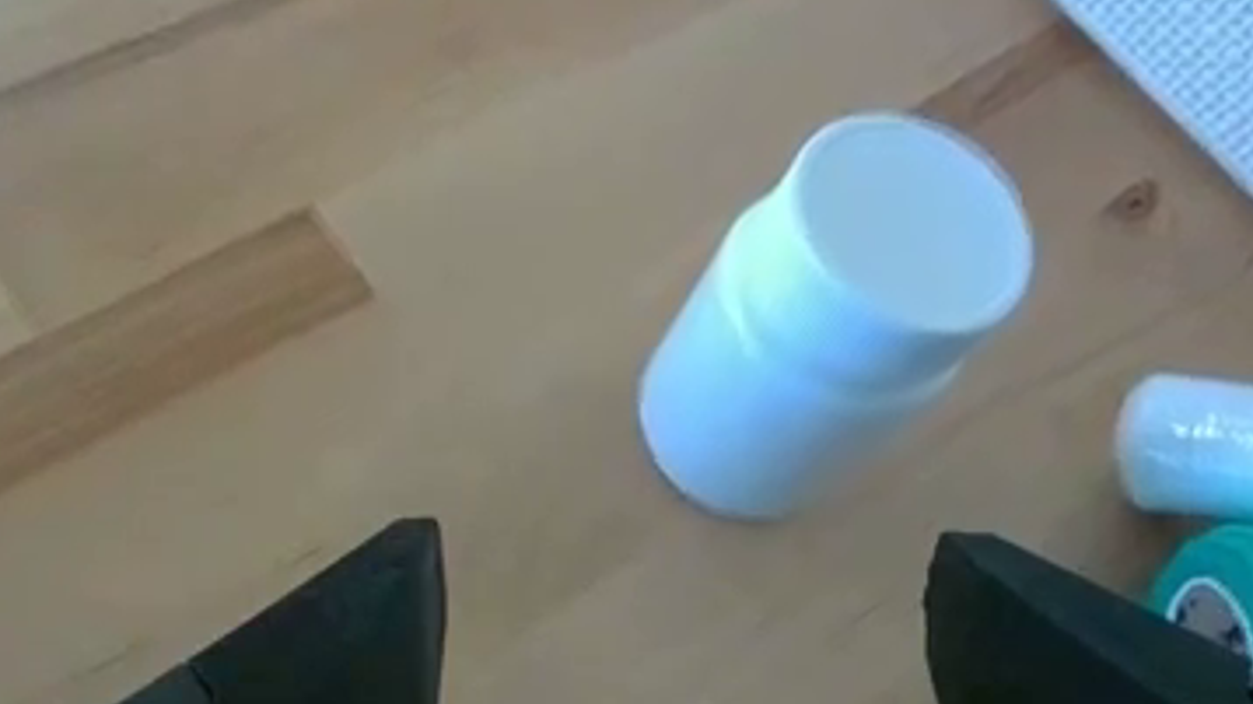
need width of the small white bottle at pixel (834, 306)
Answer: That'd be about 37 mm.
